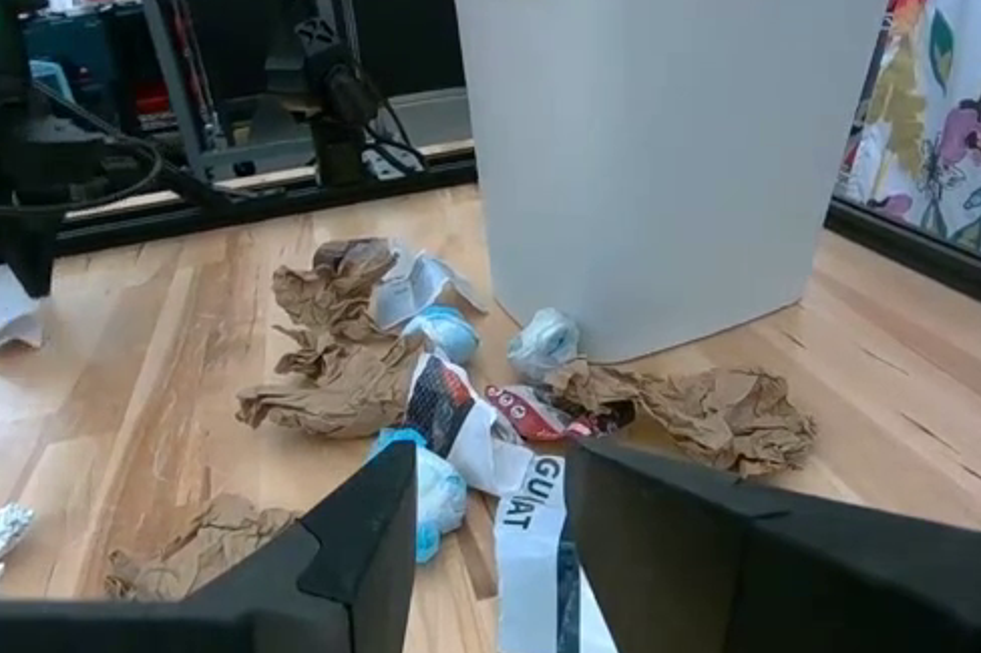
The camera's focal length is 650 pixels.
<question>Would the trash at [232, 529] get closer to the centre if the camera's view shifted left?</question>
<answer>yes</answer>
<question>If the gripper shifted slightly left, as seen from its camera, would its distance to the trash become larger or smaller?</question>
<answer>smaller</answer>
